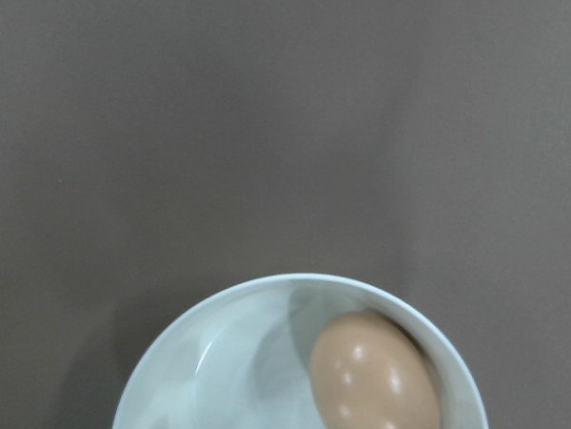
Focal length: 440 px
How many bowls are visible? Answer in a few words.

One bowl

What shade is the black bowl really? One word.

White

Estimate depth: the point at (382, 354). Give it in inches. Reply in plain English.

Approximately 5.9 inches.

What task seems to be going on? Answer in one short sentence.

The robot seems to be picking up or placing an egg in a bowl.

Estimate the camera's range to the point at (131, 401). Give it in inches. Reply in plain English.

Somewhere near 5.7 inches.

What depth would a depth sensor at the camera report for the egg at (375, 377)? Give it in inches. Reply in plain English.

Maybe 5.8 inches.

